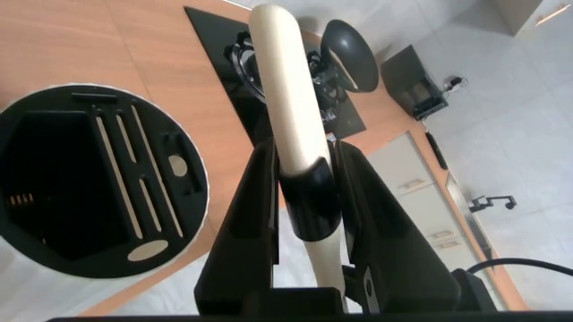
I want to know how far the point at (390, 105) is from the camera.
~61.8in

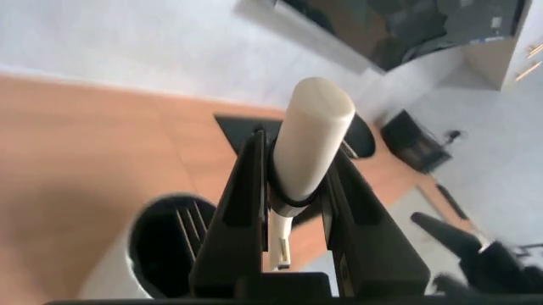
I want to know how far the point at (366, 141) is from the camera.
~45.3in

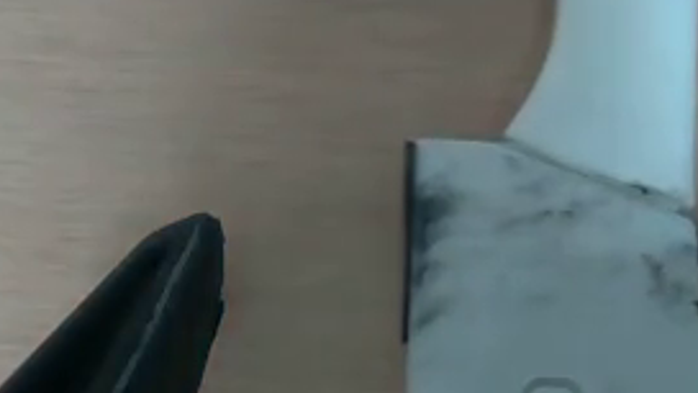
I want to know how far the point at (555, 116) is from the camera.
~5.3in

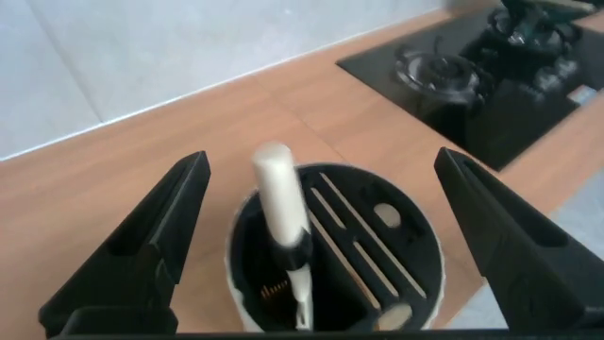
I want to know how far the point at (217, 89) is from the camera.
~26.1in

